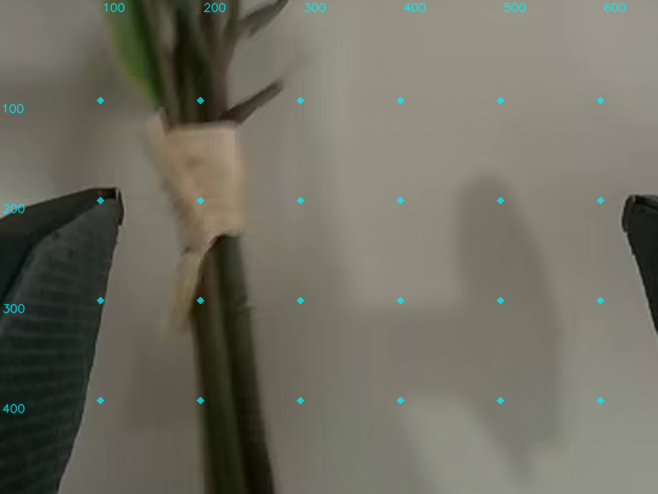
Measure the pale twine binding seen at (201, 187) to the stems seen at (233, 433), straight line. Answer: 38 mm
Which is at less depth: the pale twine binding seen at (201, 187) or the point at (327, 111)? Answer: the pale twine binding seen at (201, 187)
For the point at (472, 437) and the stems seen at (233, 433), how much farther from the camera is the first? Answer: 32 mm
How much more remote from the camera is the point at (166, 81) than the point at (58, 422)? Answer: 50 mm
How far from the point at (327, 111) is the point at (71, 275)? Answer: 93 mm
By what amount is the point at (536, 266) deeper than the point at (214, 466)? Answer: 42 mm
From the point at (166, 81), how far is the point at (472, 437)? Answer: 86 mm
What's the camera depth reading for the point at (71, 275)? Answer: 85 mm
